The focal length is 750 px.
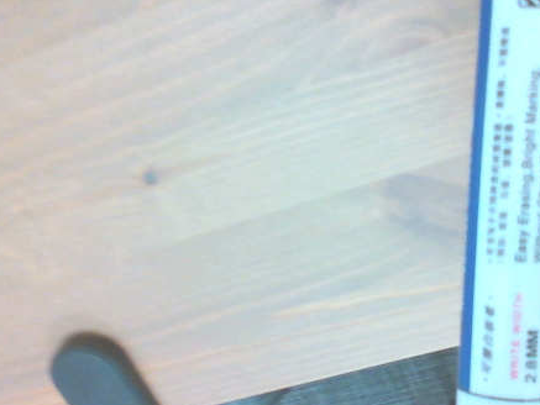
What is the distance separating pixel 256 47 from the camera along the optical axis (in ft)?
0.93

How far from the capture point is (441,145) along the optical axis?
0.938 feet

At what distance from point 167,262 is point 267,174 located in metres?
0.06

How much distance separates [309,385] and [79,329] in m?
0.79

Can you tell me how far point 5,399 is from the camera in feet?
1.24

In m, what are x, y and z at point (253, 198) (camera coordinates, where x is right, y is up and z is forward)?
(-0.007, 0.002, 0.309)

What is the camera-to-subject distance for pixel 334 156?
0.969 feet

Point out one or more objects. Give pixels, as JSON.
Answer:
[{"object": "marker", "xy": [517, 238]}]

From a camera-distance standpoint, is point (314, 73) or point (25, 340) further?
point (25, 340)

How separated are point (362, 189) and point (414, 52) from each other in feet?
0.19

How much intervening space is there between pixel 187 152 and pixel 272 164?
0.04 meters

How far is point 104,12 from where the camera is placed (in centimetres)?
28.9

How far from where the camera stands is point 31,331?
358 millimetres

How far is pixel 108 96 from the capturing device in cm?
30.2

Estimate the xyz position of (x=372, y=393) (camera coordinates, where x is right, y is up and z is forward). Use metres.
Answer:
(0.149, -0.279, 1.082)

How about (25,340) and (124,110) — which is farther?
(25,340)

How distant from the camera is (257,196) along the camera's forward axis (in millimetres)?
309
